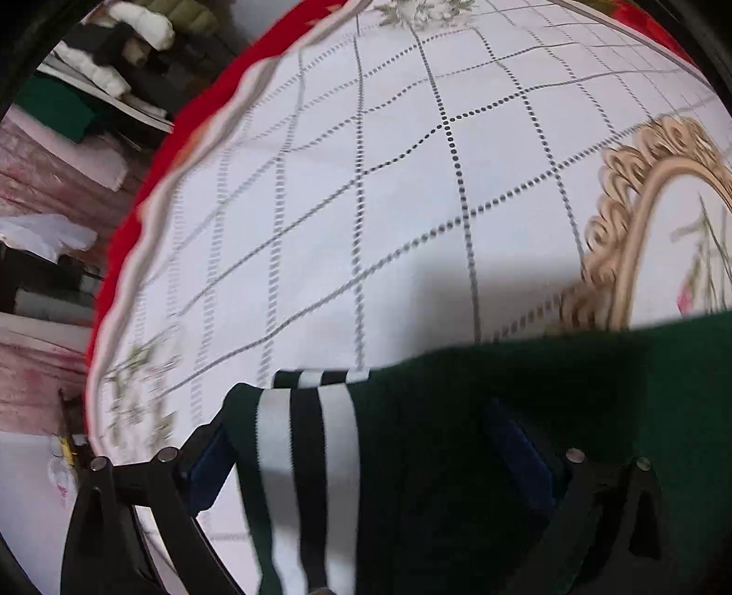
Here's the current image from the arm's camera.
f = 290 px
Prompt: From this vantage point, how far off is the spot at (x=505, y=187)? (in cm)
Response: 11.3

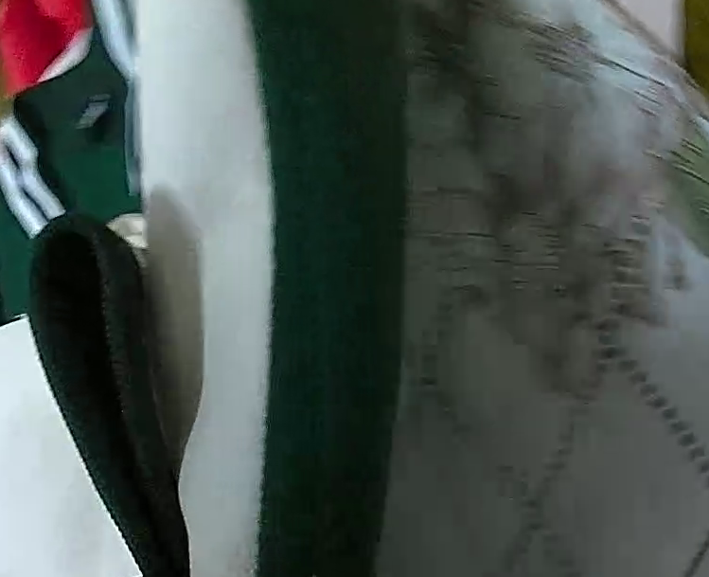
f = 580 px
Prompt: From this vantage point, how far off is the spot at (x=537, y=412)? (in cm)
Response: 15.2

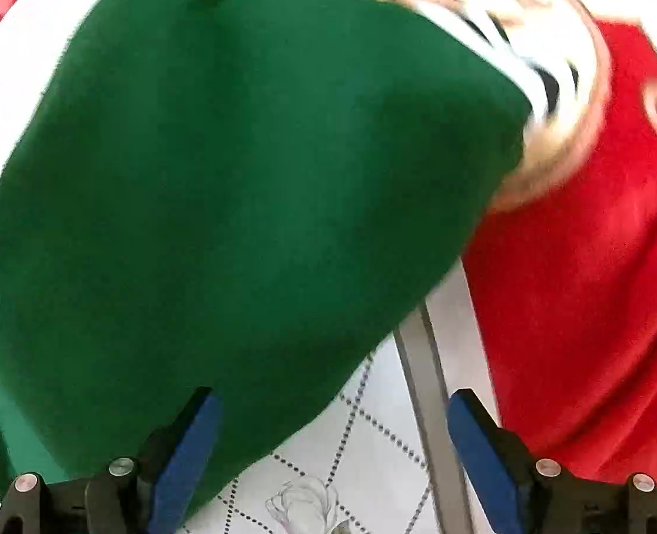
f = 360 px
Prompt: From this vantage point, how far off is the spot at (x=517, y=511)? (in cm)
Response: 6.0

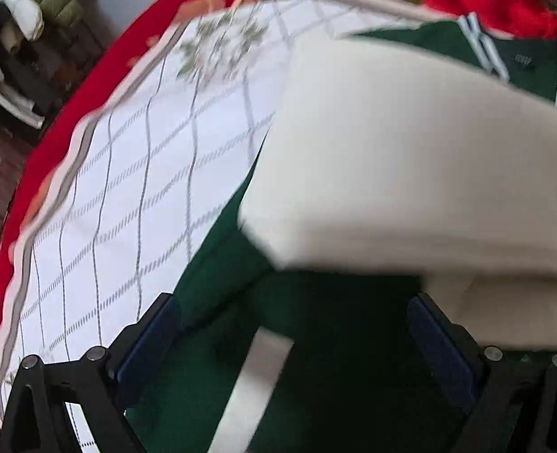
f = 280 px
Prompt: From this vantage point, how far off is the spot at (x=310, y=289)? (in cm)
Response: 16.6

